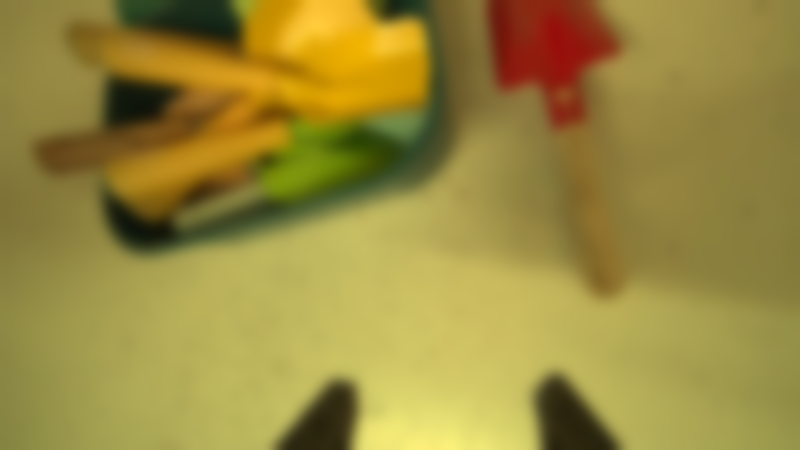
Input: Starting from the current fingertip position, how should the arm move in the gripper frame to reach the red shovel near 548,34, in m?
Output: 0.062 m to the right, 0.094 m up and 0.151 m forward in the hand's frame.
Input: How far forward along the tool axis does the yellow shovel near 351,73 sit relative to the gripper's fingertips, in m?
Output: 0.164 m from the fingertips.
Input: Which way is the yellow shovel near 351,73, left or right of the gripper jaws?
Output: It's left for the yellow shovel near 351,73.
